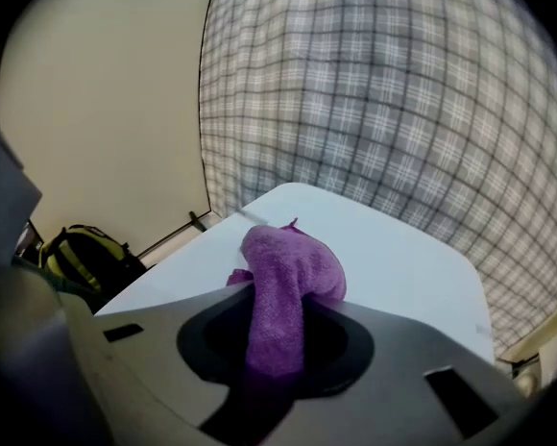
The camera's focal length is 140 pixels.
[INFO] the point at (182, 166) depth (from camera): 65.8 centimetres
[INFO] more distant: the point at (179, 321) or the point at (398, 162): The point at (398, 162)
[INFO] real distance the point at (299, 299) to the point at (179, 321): 6.7 centimetres
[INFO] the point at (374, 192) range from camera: 30.1 centimetres
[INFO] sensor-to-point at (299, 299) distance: 8.6 centimetres
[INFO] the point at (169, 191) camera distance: 65.1 centimetres
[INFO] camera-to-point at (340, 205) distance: 22.9 centimetres
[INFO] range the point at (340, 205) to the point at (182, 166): 79.2 centimetres
